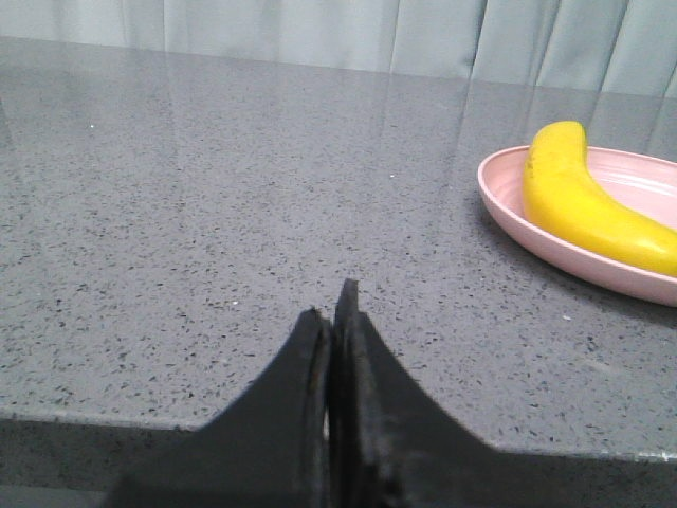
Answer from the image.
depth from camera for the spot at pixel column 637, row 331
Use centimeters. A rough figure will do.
25 cm
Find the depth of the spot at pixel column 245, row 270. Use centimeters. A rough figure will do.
26 cm
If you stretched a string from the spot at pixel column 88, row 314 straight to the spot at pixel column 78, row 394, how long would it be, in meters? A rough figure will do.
0.05 m
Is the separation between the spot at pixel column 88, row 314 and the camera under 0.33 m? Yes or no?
Yes
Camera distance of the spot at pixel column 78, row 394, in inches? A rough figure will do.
7 in
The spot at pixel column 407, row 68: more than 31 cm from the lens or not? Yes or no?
Yes
